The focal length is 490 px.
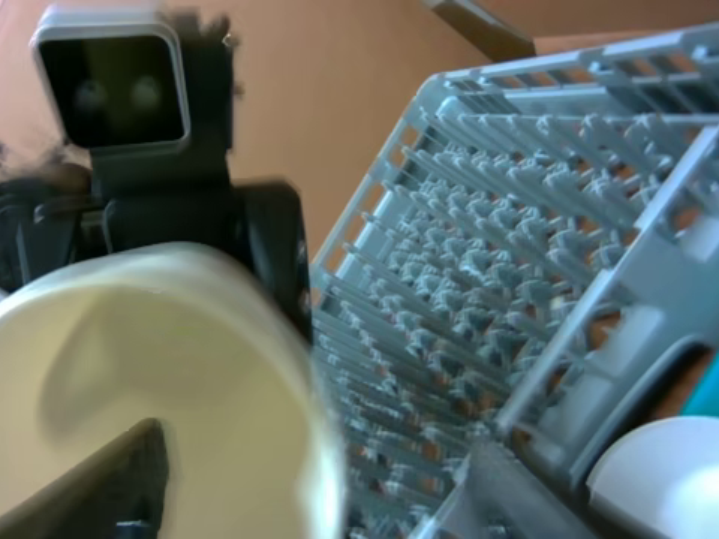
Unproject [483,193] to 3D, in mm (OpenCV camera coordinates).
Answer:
(141, -88, 577)

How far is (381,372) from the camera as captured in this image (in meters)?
0.558

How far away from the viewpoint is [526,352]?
0.438 meters

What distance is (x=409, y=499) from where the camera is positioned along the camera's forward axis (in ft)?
1.450

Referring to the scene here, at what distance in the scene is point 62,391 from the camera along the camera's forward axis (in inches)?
4.08

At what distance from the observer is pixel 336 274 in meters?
0.758

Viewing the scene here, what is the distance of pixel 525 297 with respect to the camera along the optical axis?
1.535ft

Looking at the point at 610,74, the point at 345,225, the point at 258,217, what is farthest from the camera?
the point at 345,225

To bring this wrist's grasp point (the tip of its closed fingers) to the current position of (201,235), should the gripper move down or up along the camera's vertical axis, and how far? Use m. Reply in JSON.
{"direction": "up", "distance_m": 0.047}

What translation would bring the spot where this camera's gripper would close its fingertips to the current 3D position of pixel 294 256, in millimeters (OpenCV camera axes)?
(-12, -38, 59)

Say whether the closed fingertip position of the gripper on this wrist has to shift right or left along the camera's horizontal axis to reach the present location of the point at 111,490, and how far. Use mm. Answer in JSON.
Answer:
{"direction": "left", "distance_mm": 27}

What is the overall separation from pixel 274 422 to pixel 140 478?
35 mm

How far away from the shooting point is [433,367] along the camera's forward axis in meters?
0.510

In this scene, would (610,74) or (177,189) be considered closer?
(177,189)

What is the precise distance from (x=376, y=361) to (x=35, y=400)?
488 mm

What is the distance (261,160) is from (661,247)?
2.142ft

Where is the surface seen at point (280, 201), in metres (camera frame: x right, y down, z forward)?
(-0.028, -0.024, 0.173)

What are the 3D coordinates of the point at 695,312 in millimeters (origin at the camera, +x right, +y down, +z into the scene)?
(203, 26, 313)

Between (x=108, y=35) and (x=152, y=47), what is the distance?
13mm

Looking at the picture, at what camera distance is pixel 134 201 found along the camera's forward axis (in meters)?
0.171

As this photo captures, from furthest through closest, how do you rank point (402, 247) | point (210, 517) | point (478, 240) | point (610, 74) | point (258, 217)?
point (402, 247)
point (478, 240)
point (610, 74)
point (258, 217)
point (210, 517)

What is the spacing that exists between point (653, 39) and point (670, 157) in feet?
0.318

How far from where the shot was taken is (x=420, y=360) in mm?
527

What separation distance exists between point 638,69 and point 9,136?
93.4cm

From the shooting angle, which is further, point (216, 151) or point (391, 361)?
point (391, 361)

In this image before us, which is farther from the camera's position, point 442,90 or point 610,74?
point 442,90

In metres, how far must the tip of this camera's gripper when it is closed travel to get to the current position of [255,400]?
0.021
